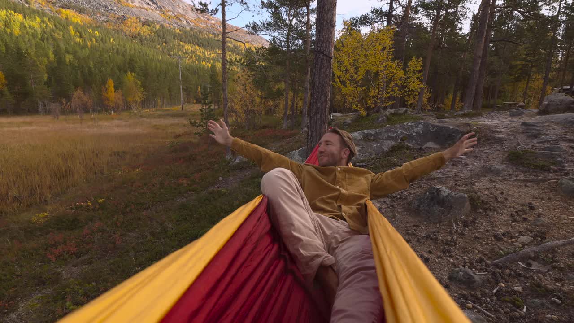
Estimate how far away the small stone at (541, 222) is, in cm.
349.0
